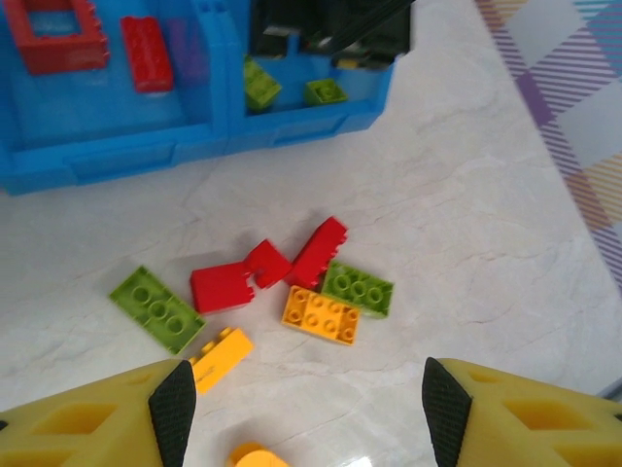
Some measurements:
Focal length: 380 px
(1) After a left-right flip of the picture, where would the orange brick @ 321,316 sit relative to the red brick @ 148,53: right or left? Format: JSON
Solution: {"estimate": "left"}
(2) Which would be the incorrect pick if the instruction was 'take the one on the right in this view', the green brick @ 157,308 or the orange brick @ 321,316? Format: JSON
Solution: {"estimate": "the green brick"}
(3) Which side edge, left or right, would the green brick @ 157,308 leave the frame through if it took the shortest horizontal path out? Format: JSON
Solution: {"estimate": "left"}
